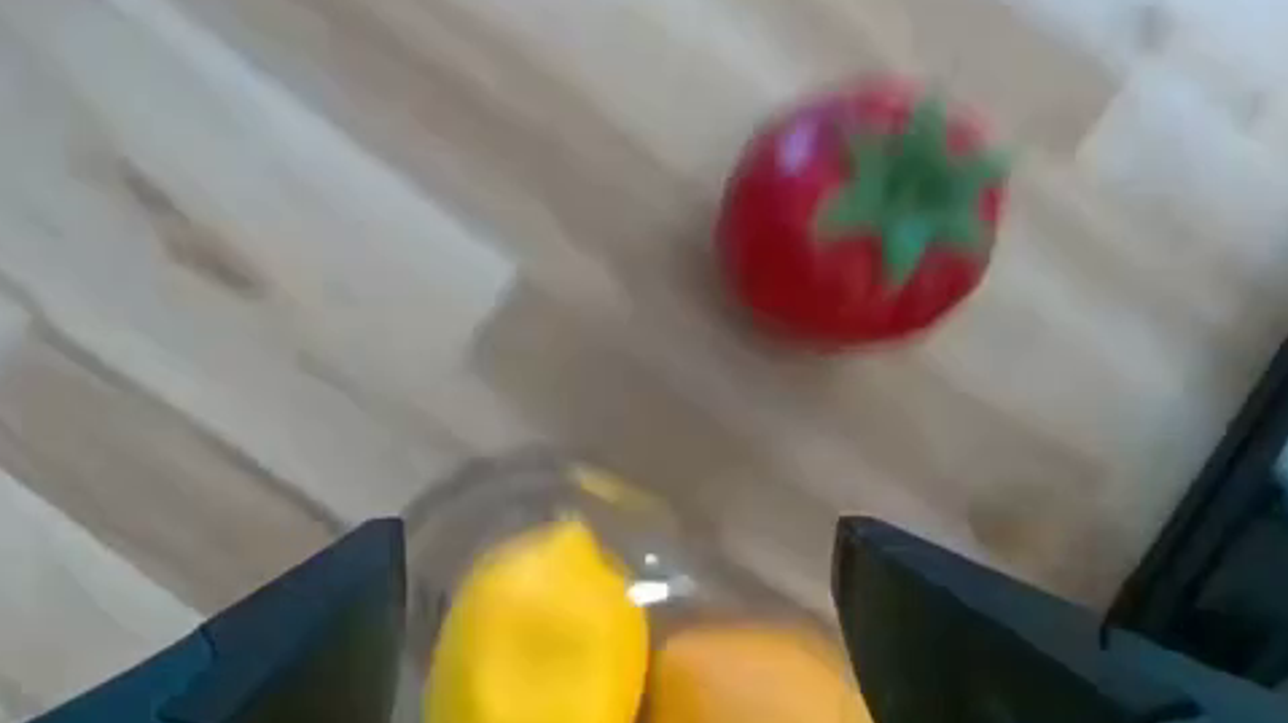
**Question:** Starting at the red tomato seen at x=864, y=197 in the picture, which horizontal direction leads toward the yellow lemon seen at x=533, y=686, left or right?
[a] left [b] right
**Answer:** a

**Question:** For an arm entering from the right edge of the camera's view, which of the red tomato seen at x=864, y=197 or the yellow lemon is first in line?
[a] the red tomato [b] the yellow lemon
**Answer:** a

